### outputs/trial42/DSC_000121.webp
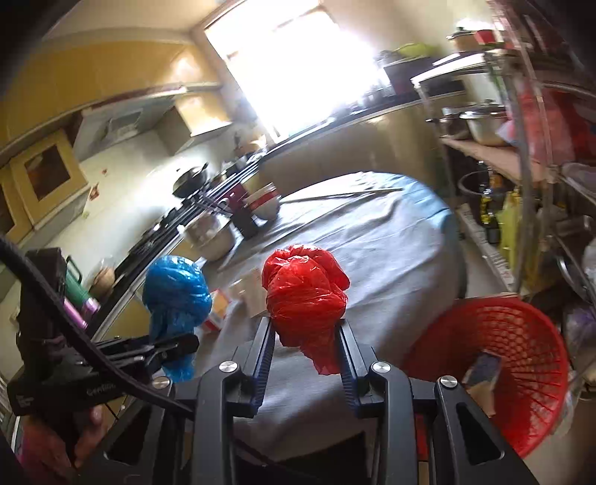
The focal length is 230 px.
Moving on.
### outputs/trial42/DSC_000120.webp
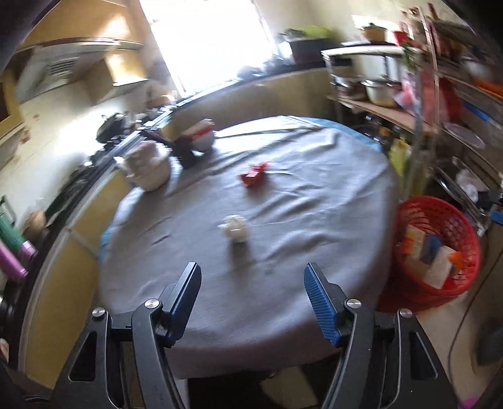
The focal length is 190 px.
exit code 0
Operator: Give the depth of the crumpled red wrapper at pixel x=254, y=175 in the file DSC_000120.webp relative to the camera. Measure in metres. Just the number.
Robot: 0.426
